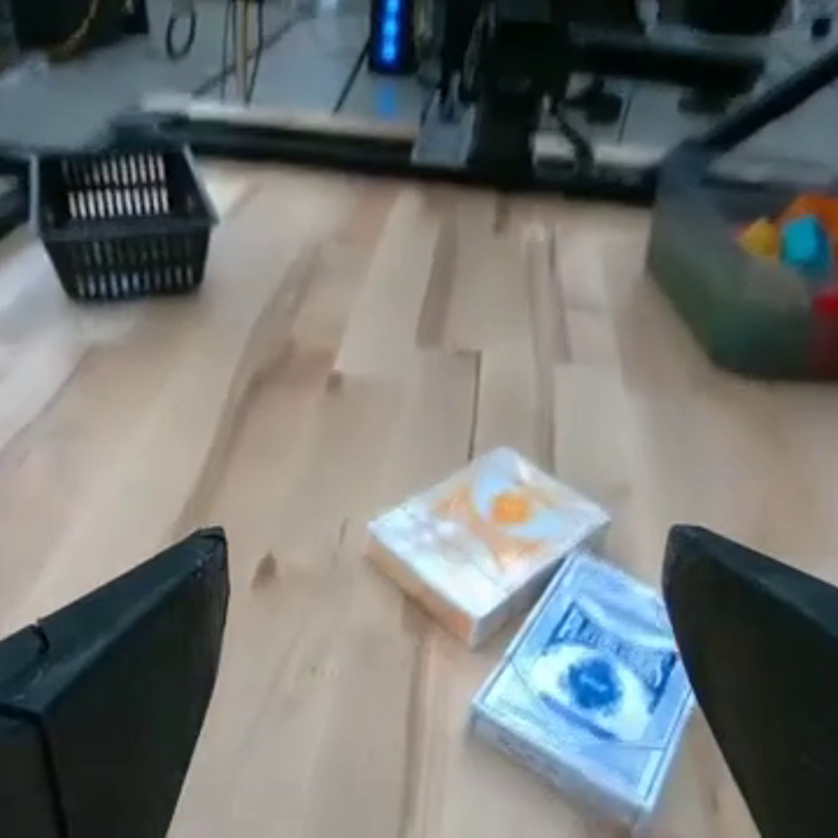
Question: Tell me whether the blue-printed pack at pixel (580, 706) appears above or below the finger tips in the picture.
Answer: In the picture, the blue-printed pack at pixel (580, 706) is below the finger tips.

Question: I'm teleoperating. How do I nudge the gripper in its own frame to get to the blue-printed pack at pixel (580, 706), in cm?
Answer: It's 6 cm right, 13 cm down and 12 cm forward.

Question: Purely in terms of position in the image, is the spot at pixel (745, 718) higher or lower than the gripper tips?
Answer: The spot at pixel (745, 718) is lower in the image.

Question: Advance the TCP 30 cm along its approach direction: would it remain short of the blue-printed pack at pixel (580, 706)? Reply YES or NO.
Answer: NO

